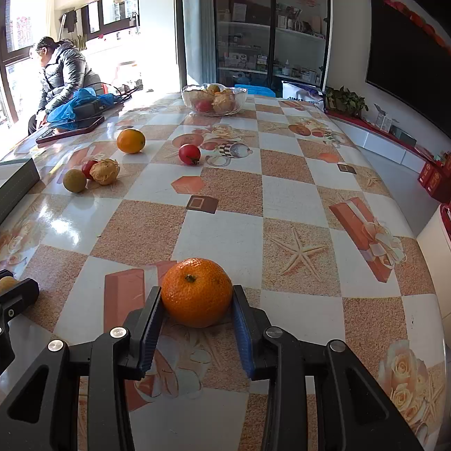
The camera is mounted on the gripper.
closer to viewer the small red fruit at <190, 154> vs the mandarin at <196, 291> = the mandarin
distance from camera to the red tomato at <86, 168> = 0.20 meters
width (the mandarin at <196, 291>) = 0.04 meters
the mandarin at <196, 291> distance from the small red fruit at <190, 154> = 0.16 meters
